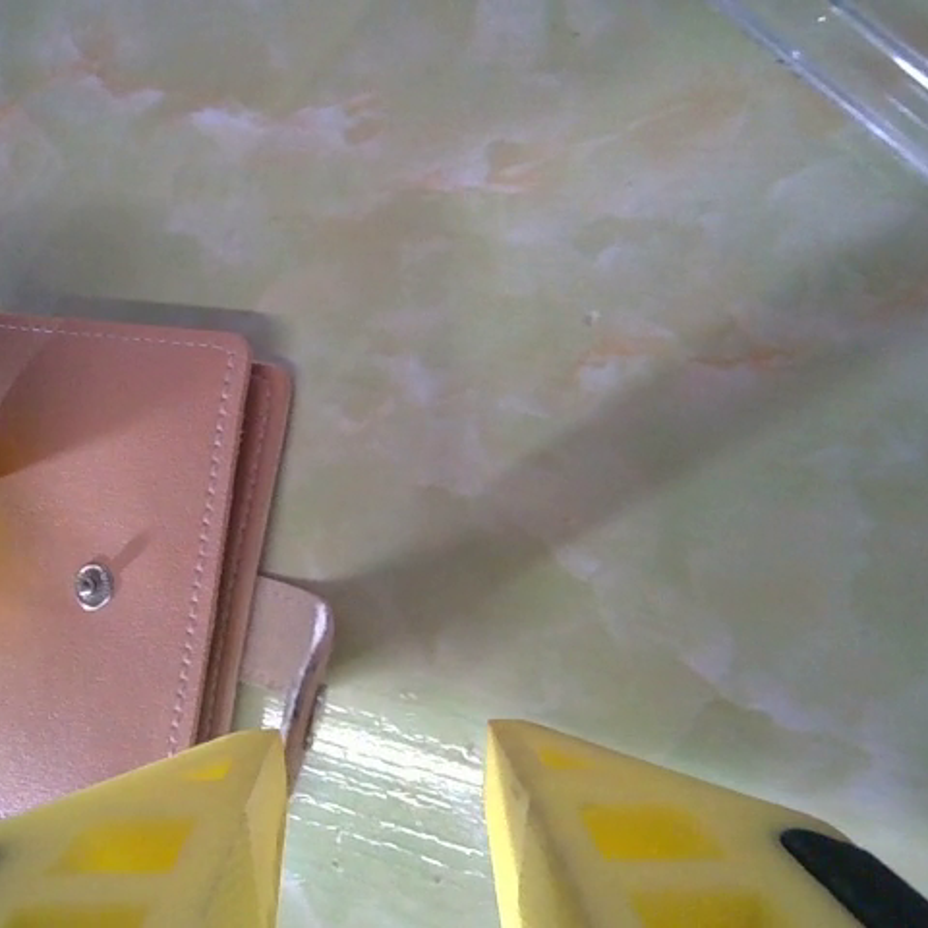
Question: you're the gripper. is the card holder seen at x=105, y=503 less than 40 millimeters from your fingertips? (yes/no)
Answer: no

